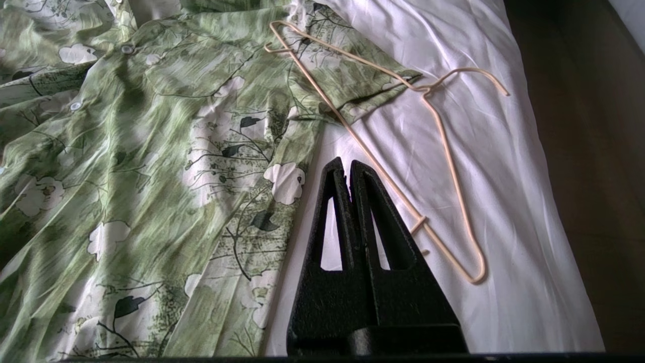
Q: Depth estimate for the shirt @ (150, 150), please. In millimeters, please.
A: 348 millimeters
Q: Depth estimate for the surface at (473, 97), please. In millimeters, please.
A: 391 millimeters
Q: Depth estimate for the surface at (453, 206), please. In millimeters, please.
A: 306 millimeters
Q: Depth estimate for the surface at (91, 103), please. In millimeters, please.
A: 381 millimeters
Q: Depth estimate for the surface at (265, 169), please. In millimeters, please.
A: 330 millimeters
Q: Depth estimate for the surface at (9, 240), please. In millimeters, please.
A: 283 millimeters
